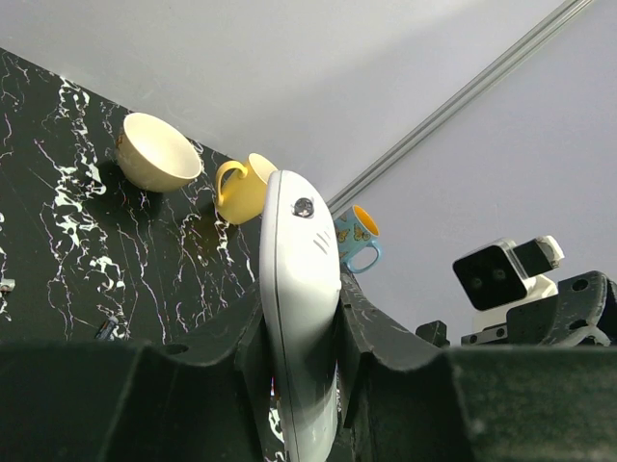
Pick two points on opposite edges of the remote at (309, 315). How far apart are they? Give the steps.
Real size ≈ 1.8 cm
Edges: (264, 315), (335, 315)
Size in the image = 335 − 264 = 71 px
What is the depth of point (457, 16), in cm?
70.5
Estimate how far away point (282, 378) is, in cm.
9.7
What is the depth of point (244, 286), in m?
0.547
